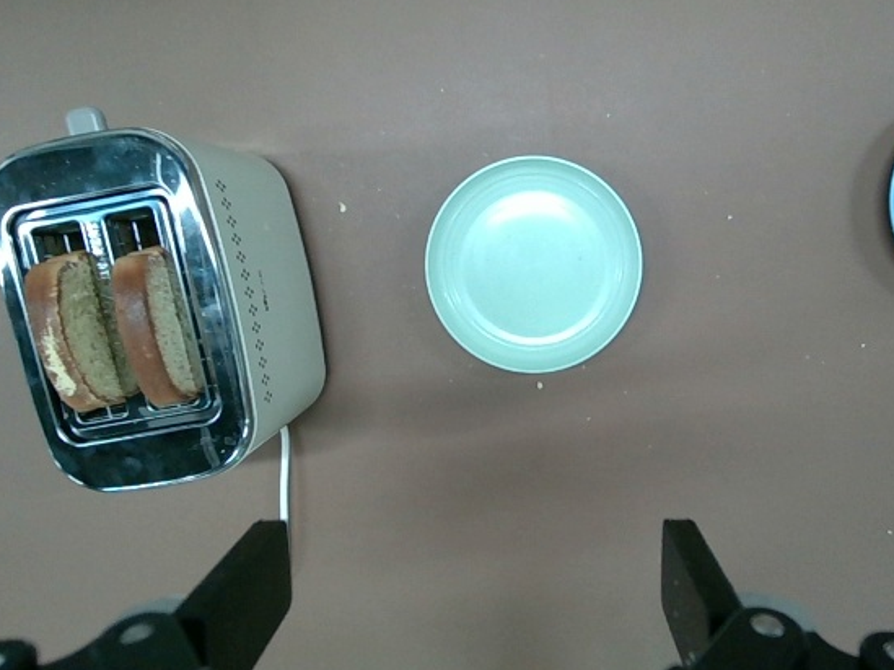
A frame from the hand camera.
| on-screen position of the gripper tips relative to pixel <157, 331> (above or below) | Below |
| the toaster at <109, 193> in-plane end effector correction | Left: 262 mm; up: 107 mm |
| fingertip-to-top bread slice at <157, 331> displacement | Left: 220 mm; up: 17 mm; forward: 237 mm |
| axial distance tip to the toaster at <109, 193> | 262 mm |
